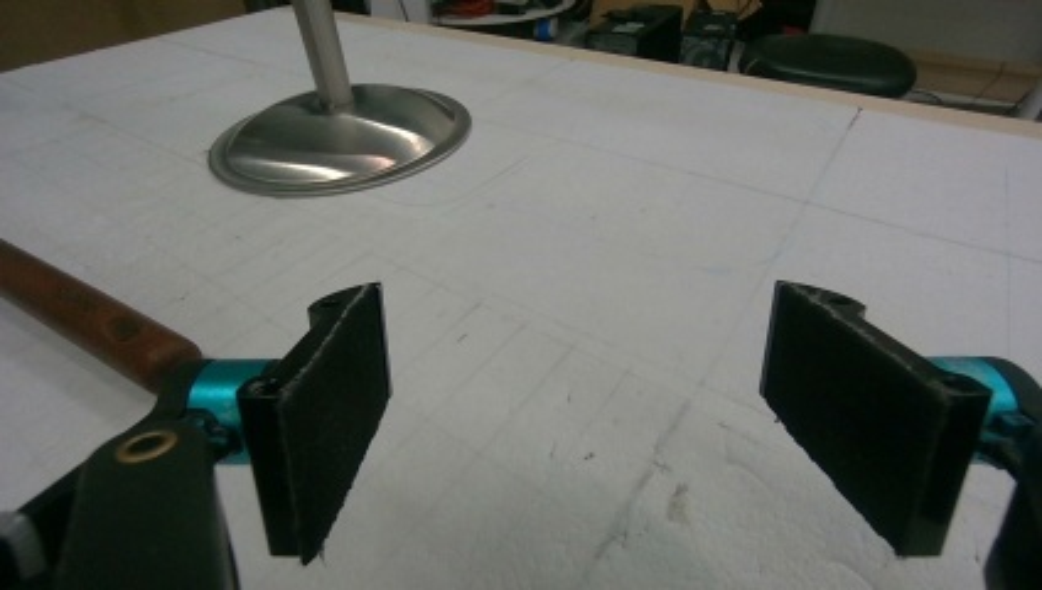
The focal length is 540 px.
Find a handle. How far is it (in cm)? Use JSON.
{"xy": [131, 342], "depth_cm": 15.9}
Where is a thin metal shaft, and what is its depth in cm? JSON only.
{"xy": [330, 72], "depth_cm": 28.6}
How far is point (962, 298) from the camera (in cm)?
18.4
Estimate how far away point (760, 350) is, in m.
0.169
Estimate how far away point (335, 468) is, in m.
0.076
